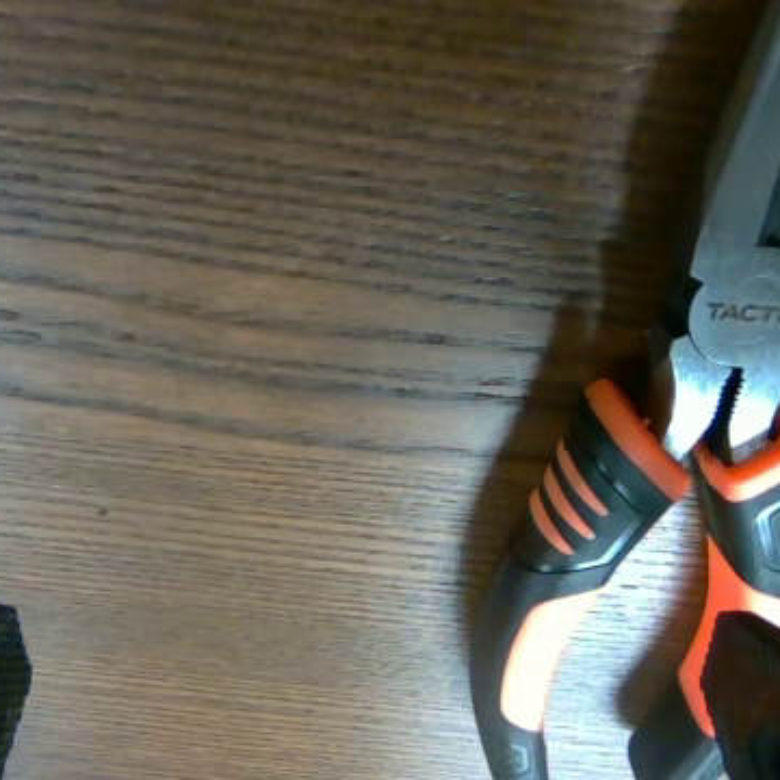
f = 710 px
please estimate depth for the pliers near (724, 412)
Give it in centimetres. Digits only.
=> 9.6
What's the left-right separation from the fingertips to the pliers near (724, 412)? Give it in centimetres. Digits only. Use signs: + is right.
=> +4.9
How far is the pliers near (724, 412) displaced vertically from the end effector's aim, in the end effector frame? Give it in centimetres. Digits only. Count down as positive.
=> -2.8
